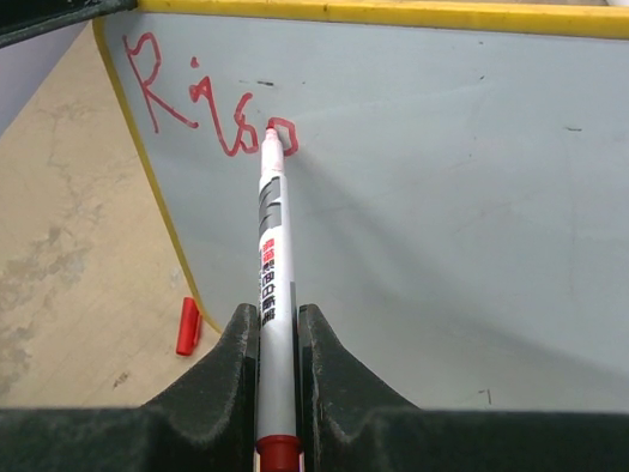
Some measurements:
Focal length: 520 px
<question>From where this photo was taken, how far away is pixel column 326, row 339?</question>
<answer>Around 12 centimetres</answer>
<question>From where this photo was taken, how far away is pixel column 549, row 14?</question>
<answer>Around 13 centimetres</answer>
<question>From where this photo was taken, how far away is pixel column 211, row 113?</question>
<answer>Around 22 centimetres</answer>
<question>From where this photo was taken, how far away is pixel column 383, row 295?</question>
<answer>Around 22 centimetres</answer>
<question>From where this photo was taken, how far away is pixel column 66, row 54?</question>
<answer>Around 61 centimetres</answer>
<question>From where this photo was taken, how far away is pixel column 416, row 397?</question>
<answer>Around 26 centimetres</answer>
